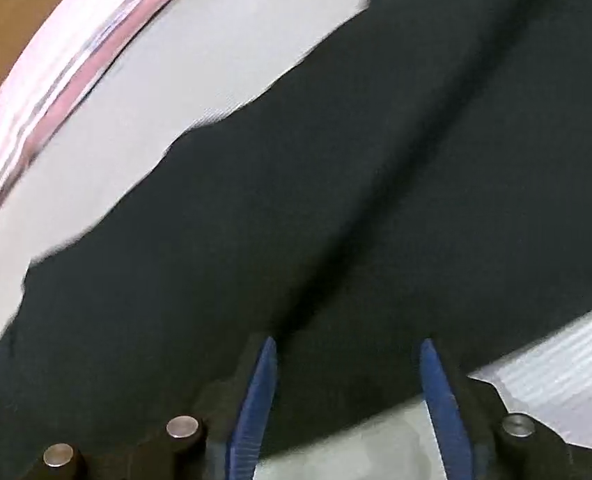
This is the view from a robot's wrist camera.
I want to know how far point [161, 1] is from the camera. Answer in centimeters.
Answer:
~43.2 cm
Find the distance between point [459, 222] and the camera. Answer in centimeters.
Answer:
~16.4 cm
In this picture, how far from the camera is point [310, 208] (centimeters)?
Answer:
~20.5 cm
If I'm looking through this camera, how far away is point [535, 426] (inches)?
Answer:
~2.8 in
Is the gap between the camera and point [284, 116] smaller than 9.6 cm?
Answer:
no
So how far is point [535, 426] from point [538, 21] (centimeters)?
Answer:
~18.6 cm
